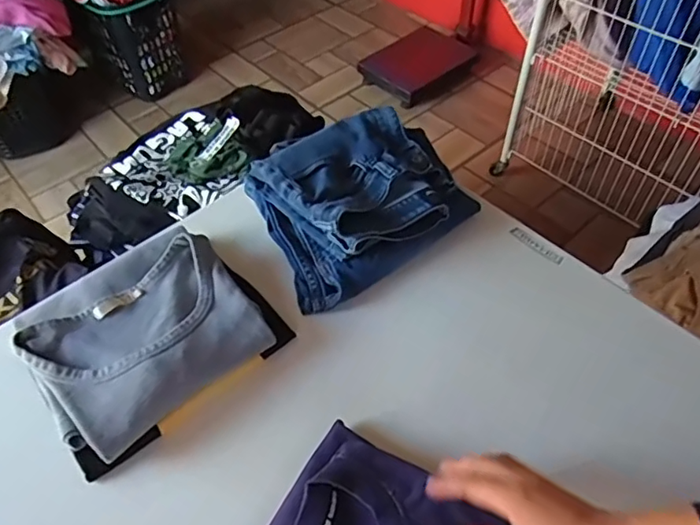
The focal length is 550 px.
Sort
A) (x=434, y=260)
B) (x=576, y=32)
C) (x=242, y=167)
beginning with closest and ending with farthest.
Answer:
(x=434, y=260), (x=242, y=167), (x=576, y=32)

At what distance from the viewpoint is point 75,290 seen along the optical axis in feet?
2.13

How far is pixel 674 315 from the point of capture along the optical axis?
0.98 m

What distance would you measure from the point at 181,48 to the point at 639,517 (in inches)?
88.57

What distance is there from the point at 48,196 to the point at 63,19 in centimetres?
60.2

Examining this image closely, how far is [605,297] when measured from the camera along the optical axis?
678mm

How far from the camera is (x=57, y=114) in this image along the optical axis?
1976 millimetres

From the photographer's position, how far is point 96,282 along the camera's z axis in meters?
0.65

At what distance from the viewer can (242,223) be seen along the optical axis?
0.78 meters

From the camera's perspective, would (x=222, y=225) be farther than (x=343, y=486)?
Yes

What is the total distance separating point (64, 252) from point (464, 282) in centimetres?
84.4

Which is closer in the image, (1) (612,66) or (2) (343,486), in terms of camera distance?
(2) (343,486)

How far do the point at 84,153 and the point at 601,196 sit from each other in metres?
1.78

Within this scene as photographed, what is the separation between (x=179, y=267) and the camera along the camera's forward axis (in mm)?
662

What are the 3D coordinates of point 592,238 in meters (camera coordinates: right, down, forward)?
(0.777, -0.077, 1.788)

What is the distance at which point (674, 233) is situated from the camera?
107.1 centimetres

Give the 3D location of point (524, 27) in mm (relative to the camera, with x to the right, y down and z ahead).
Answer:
(497, -668, 1570)

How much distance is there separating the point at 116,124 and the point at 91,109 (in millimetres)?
102

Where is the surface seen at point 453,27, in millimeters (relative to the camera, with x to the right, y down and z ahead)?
(451, -1022, 2395)

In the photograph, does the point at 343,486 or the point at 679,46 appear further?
the point at 679,46

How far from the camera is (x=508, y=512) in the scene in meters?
0.43

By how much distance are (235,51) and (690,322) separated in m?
2.14

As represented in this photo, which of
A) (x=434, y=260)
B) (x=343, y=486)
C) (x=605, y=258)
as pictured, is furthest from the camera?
(x=605, y=258)
